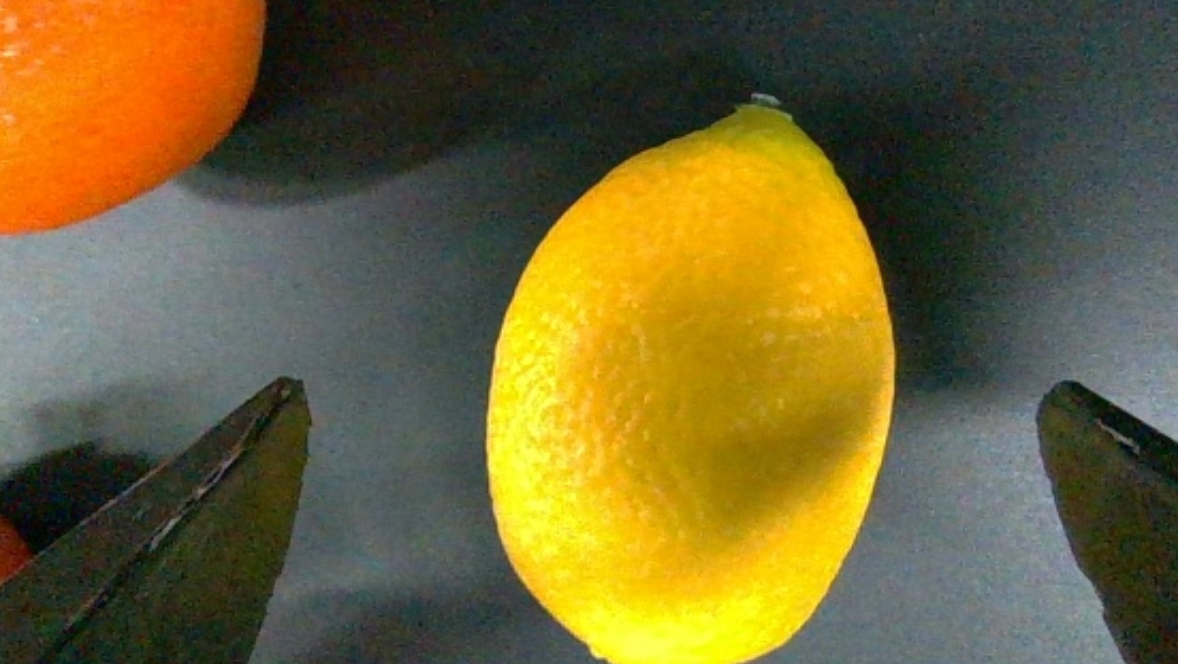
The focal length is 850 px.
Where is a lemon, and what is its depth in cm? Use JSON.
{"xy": [690, 398], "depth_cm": 10.6}
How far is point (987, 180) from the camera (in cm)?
14.9
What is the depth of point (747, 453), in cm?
10.6
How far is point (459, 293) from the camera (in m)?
0.175
